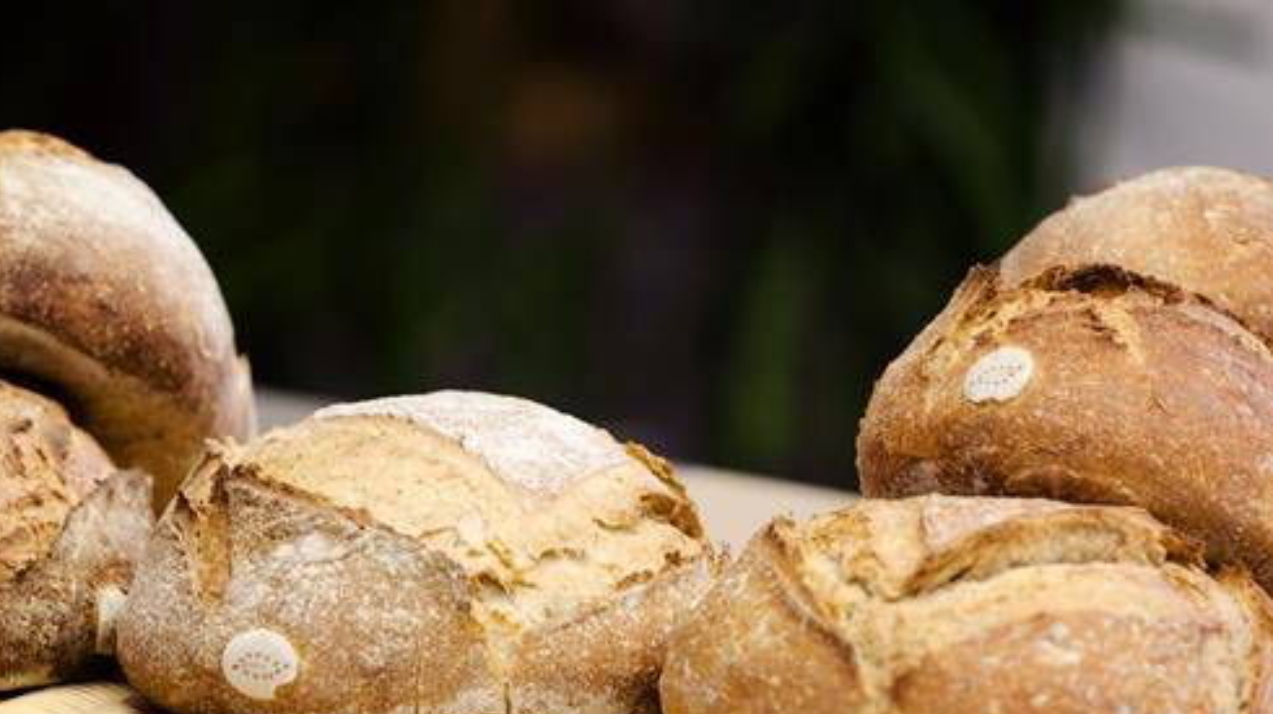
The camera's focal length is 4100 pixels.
The crusty bread loaf at x=419, y=575 appears at a camera distance of 153cm.
